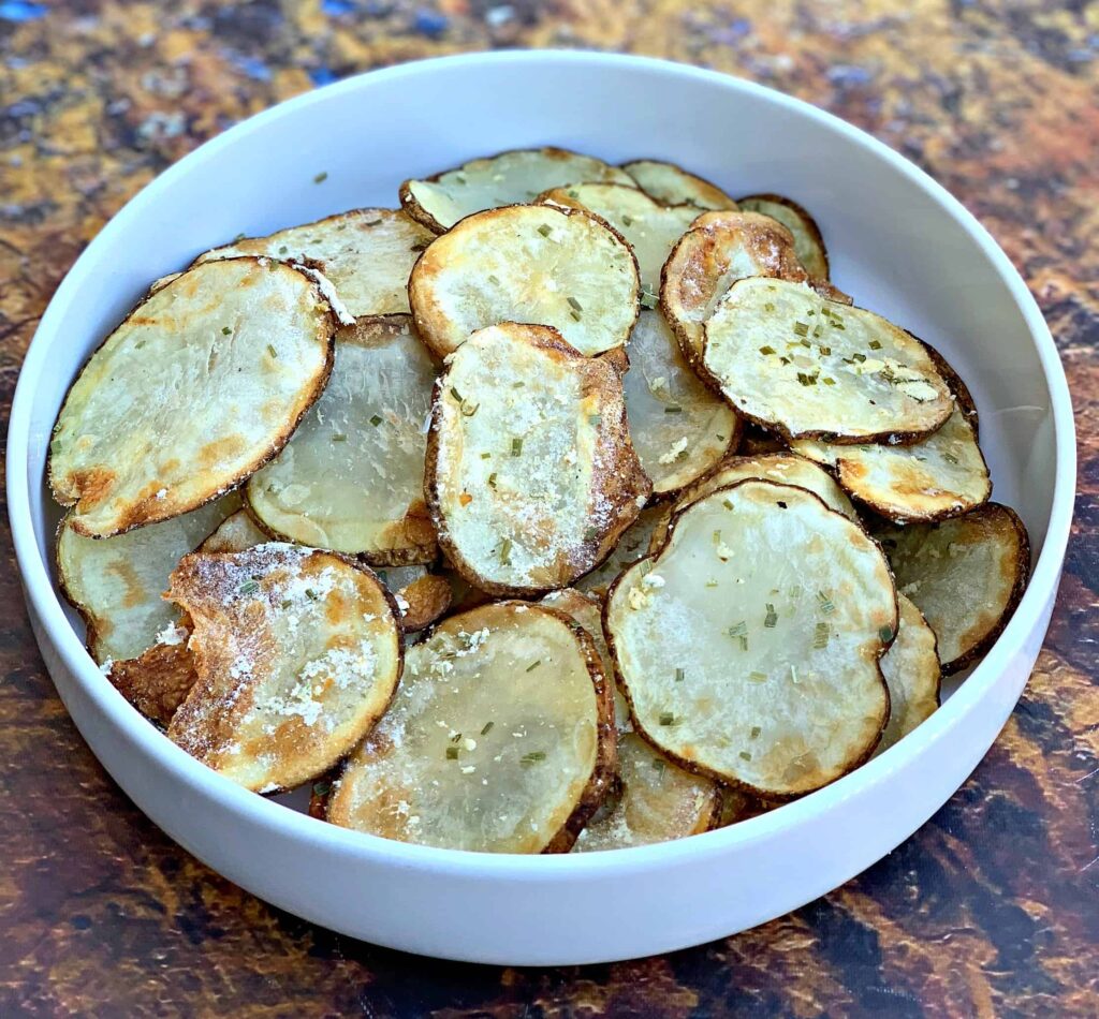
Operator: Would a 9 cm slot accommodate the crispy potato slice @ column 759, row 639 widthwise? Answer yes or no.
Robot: Yes.
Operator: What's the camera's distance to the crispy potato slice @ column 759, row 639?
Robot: ~34.6 cm.
